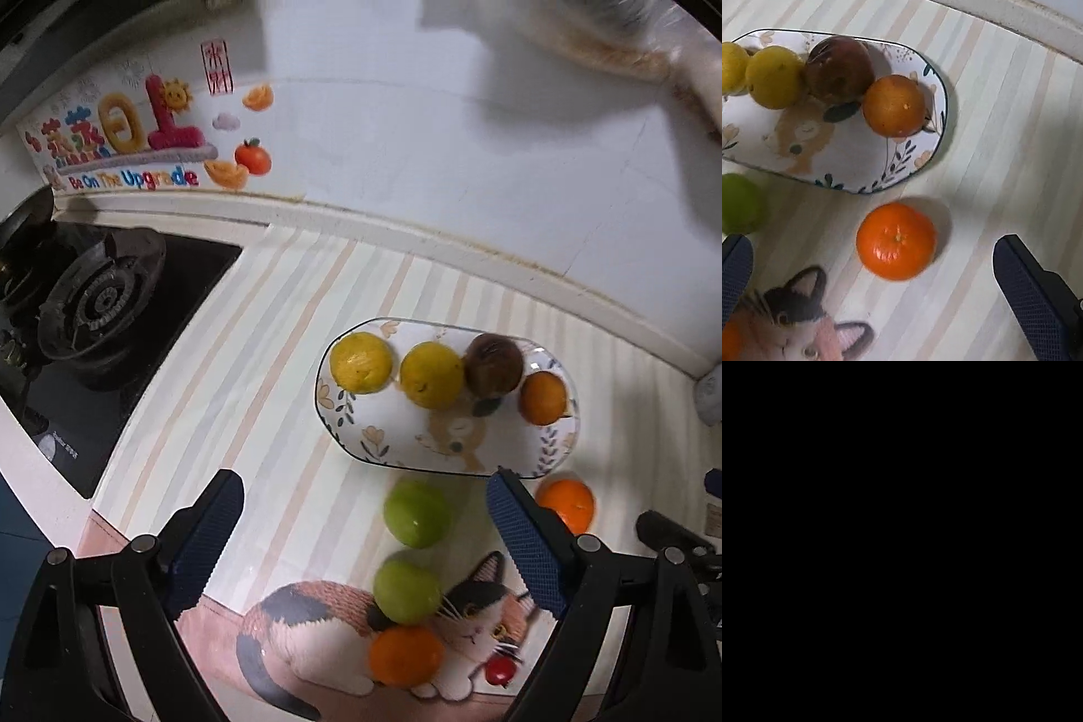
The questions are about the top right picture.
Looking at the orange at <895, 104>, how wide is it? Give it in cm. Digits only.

6

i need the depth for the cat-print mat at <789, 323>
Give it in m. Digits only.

0.27

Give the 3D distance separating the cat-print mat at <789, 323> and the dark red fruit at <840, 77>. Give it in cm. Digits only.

23

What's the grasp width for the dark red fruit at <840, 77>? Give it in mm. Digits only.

61

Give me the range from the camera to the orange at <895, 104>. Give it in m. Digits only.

0.27

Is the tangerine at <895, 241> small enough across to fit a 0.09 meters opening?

yes

